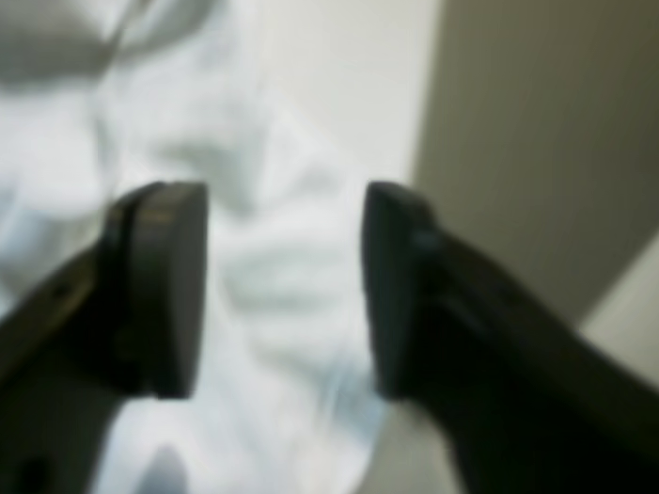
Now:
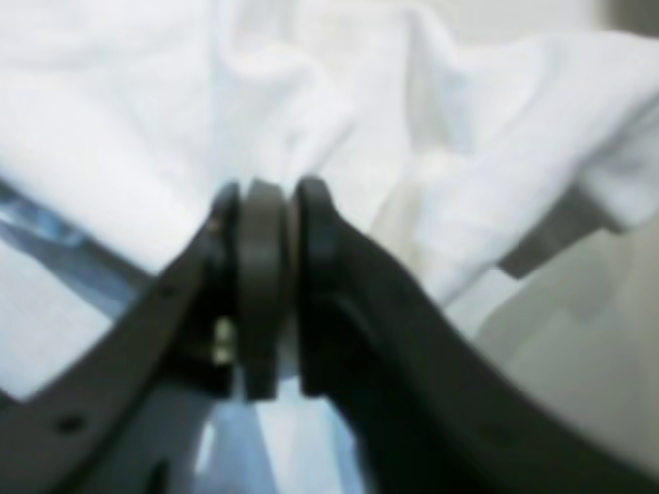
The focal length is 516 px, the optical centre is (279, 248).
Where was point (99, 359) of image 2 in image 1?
on the gripper
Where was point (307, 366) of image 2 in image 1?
on the gripper
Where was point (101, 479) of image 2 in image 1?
on the gripper
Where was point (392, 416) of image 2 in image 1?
on the gripper
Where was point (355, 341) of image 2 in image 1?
on the gripper
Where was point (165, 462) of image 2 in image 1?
on the gripper
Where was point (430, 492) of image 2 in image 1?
on the gripper
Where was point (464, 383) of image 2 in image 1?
on the gripper
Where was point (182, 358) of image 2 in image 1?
on the gripper
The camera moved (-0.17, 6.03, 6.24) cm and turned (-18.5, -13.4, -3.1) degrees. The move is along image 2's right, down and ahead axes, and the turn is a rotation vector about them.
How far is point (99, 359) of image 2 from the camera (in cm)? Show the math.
In image 1: it moves with the camera, so can't triangulate
Depth ≈ 7.0 cm
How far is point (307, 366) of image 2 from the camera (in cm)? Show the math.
In image 1: it moves with the camera, so can't triangulate
Depth ≈ 9.8 cm
